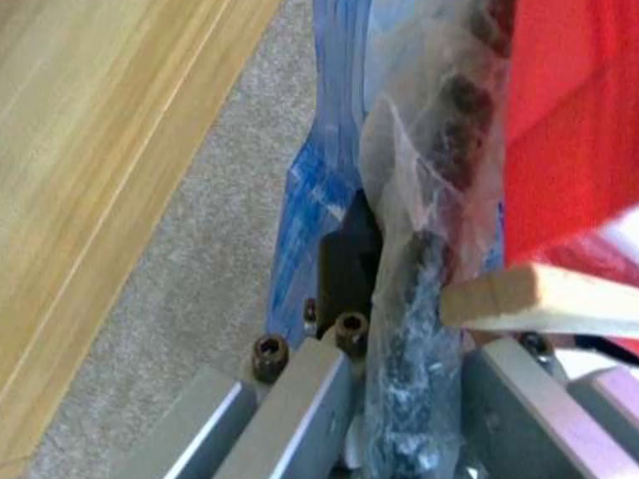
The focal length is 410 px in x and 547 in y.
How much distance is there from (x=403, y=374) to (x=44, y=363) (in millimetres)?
403

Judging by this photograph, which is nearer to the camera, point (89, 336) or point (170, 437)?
point (170, 437)

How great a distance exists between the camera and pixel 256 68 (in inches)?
19.46

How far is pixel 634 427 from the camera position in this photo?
0.072 meters

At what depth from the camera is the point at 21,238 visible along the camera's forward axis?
0.368 metres

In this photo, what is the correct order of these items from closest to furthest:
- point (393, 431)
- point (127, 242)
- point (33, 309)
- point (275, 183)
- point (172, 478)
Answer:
point (172, 478)
point (393, 431)
point (33, 309)
point (127, 242)
point (275, 183)

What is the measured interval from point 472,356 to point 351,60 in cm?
8.4

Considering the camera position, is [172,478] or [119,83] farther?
[119,83]

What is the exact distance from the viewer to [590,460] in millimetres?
65

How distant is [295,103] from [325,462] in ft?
1.412

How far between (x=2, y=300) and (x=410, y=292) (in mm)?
398

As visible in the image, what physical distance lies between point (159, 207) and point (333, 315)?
38.4 cm

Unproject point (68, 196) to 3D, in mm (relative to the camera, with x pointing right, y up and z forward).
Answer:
(-226, 29, 375)

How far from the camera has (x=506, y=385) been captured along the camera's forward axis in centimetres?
8.1

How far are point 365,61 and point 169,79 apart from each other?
1.033 feet

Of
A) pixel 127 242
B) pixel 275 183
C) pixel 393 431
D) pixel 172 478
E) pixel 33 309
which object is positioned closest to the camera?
pixel 172 478

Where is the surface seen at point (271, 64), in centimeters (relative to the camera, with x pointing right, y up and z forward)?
(-5.8, 15.9, 49.5)

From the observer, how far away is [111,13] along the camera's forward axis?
40.6 centimetres

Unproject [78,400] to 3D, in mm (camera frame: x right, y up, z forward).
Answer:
(-252, -127, 437)

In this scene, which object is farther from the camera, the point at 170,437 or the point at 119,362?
the point at 119,362

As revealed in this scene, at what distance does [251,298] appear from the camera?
0.452 m

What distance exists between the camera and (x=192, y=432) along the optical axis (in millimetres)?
76

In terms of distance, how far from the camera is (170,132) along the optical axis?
41.3 cm
